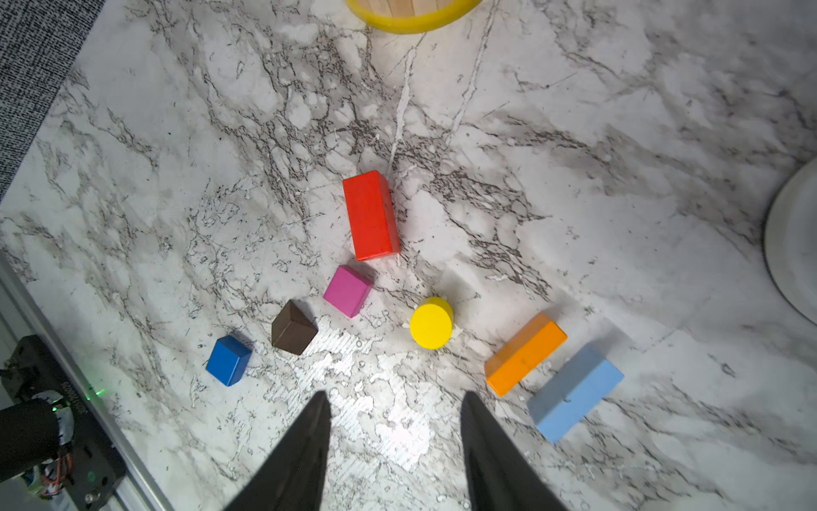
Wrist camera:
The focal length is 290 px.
To shift a digital zoom from framing the orange brick at <540, 336> to framing the pink cube at <350, 286>, which horizontal direction must the view pan in the image, left or right?
A: left
B: right
Answer: A
If the photo were rotated a quarter turn counterclockwise, would the blue brick at <588, 377> end up nearer the bottom or top?
A: top
B: bottom
Answer: A
From the camera's point of view, which way should the gripper move to get away from the orange brick at <540, 336>, right or left?
A: right
B: left
Answer: B
Counting sideways only, which of the blue brick at <588, 377> or the pink cube at <350, 286> sits farther from the left side of the frame?
A: the pink cube
B: the blue brick
Answer: B
